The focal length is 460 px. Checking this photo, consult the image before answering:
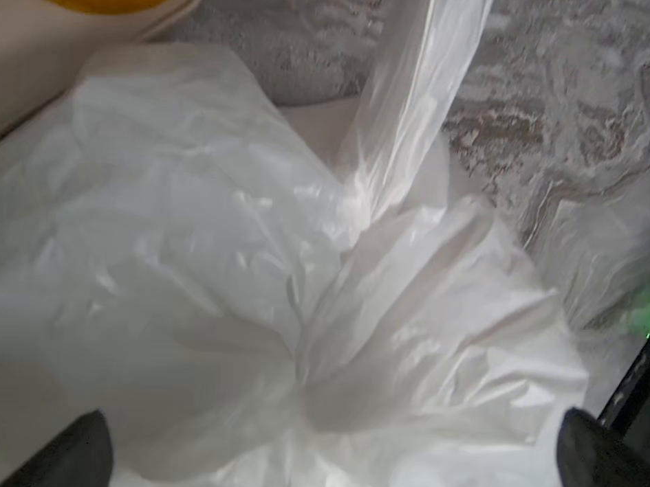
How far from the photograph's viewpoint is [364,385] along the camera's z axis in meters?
0.139

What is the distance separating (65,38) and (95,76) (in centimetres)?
17.3

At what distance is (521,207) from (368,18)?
0.560ft

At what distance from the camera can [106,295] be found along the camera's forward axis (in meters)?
0.127

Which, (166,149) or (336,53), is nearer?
(166,149)

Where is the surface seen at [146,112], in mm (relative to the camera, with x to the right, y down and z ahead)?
(-52, -36, 131)

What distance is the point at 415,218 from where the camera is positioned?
14.9cm

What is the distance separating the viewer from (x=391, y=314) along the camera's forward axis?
0.467 ft

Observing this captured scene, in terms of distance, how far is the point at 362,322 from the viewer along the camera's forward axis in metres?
0.141

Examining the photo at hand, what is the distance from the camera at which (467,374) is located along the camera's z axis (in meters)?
0.141

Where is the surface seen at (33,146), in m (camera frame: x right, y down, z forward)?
(-0.080, -0.026, 0.128)

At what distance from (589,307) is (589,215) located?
0.064 meters

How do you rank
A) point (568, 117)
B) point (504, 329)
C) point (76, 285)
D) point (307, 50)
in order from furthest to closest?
1. point (568, 117)
2. point (307, 50)
3. point (504, 329)
4. point (76, 285)

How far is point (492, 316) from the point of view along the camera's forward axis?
0.491 ft

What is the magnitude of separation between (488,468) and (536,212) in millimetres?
236

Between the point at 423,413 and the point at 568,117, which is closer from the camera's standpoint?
the point at 423,413

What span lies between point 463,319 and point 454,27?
0.268 ft

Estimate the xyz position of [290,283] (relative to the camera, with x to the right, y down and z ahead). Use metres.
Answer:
(-0.010, 0.010, 0.137)

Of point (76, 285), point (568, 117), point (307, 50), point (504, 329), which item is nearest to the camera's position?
point (76, 285)

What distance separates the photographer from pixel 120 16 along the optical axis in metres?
0.274

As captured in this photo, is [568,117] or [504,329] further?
[568,117]

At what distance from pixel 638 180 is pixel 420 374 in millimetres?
326

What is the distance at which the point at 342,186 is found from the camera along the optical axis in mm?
144
